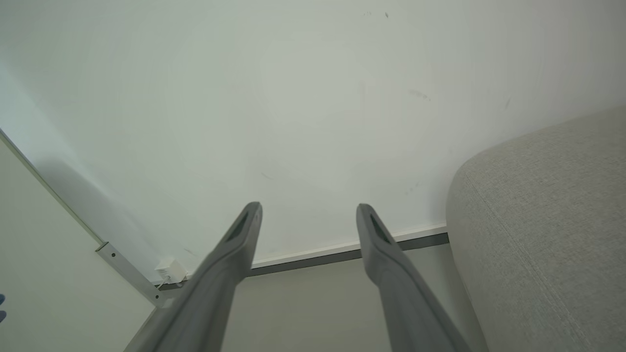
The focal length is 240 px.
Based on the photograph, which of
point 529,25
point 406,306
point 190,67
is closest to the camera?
point 406,306

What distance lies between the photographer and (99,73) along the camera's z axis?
1.957 feet

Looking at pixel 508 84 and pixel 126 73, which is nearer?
pixel 508 84

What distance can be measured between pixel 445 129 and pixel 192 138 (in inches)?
25.10

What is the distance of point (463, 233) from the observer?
367 millimetres

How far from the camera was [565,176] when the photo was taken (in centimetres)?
26.2

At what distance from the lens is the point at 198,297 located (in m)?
0.065

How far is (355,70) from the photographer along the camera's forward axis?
0.492 meters

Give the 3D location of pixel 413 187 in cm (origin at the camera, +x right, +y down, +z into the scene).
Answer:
(26.6, -2.1, 61.1)

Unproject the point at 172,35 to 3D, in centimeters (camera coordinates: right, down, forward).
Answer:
(-31.0, -35.9, 51.9)

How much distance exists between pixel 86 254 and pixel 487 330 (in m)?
1.038

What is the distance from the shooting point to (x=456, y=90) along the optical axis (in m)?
0.476

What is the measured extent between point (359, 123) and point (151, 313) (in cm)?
96.5

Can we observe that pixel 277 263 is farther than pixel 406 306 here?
Yes

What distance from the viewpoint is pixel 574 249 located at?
20.8 centimetres

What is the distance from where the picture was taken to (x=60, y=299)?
25.09 inches

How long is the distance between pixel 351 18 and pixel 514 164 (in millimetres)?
382

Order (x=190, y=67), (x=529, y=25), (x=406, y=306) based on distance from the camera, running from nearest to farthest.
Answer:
(x=406, y=306)
(x=529, y=25)
(x=190, y=67)

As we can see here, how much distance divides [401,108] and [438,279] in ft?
1.436

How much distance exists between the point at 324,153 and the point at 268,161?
0.156 meters

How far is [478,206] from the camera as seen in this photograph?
1.109 ft

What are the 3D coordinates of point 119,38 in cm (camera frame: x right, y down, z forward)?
(-45.4, -37.2, 54.0)

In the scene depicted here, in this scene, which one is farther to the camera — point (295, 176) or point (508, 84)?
point (295, 176)
